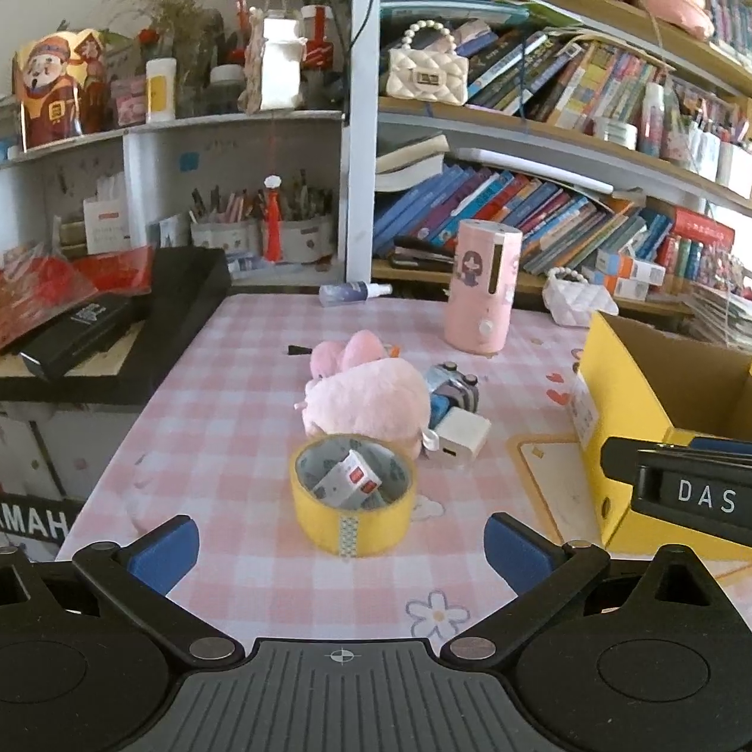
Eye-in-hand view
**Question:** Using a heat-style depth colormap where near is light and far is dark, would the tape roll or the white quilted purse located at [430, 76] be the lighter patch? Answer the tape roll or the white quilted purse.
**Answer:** The tape roll

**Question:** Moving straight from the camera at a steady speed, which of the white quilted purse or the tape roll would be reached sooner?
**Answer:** The tape roll

